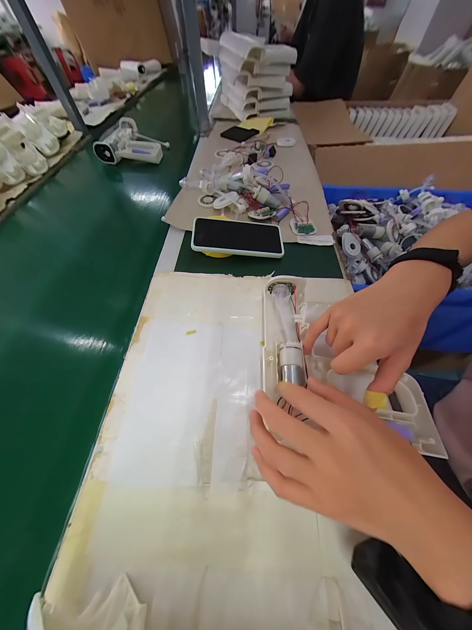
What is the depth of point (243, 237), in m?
0.372
